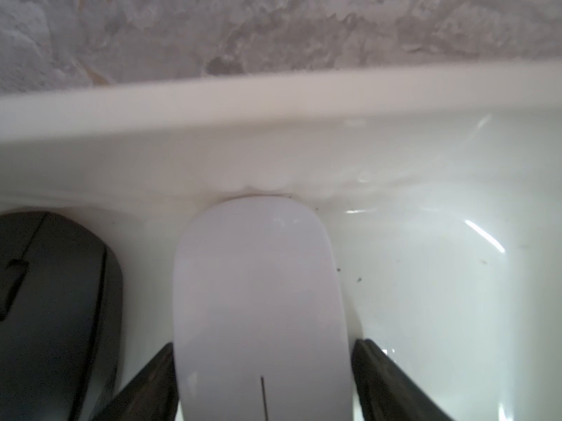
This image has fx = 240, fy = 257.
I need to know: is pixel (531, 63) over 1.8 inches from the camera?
yes
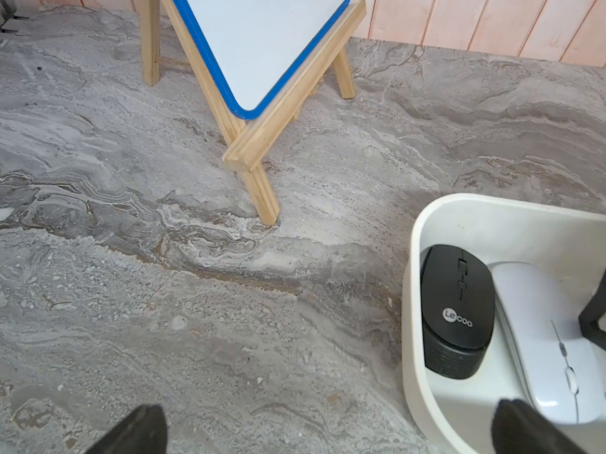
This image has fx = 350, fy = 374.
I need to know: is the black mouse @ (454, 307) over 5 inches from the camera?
yes
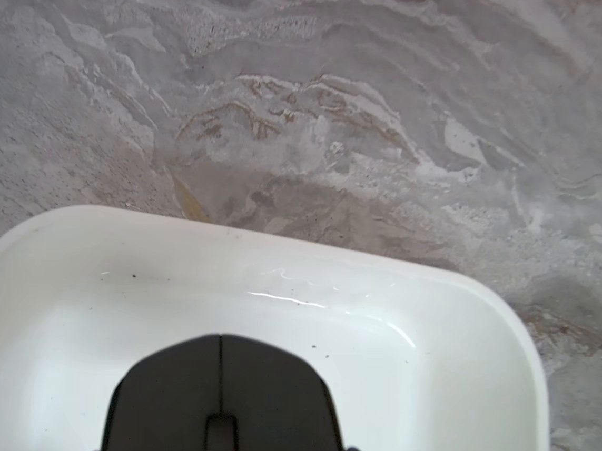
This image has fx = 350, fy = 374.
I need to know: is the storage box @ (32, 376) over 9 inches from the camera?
no
